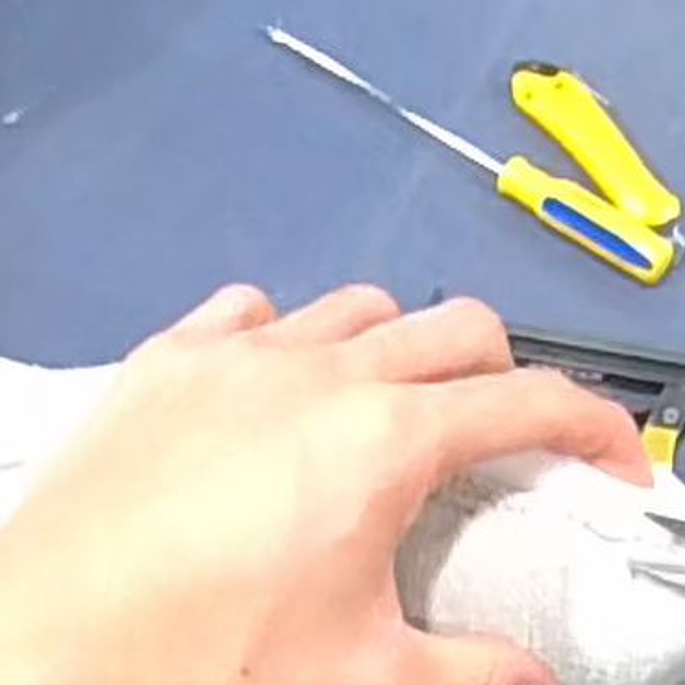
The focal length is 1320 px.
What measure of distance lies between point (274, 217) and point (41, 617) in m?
0.574

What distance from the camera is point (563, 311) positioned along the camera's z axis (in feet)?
2.510

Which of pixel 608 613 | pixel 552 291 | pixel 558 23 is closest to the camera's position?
pixel 608 613

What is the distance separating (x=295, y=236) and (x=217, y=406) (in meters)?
0.524

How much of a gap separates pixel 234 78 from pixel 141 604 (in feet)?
2.052

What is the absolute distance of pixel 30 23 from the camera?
88.1 cm

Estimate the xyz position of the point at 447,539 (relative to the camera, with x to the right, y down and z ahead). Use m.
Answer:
(0.026, 0.049, 0.327)

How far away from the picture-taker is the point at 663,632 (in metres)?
0.321

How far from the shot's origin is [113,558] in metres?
0.272

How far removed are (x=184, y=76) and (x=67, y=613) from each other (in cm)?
63.4

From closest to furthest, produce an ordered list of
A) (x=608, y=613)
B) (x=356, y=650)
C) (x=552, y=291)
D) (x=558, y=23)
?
(x=356, y=650) < (x=608, y=613) < (x=552, y=291) < (x=558, y=23)

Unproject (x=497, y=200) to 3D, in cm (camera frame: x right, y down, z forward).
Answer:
(9.3, -8.5, 78.9)

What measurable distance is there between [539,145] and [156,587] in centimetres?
58.6

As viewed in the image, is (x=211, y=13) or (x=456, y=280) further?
(x=211, y=13)

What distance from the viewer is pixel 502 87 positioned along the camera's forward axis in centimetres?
82.9

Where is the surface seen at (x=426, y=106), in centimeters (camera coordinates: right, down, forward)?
(5.3, -14.8, 82.5)

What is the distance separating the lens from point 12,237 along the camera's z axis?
831mm

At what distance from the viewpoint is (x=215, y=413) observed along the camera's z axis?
0.971ft

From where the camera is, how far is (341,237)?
807 mm

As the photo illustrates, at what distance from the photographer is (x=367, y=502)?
283mm

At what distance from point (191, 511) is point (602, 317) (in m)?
0.518

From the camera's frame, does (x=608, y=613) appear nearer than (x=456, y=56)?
Yes

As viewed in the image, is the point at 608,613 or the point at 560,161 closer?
the point at 608,613
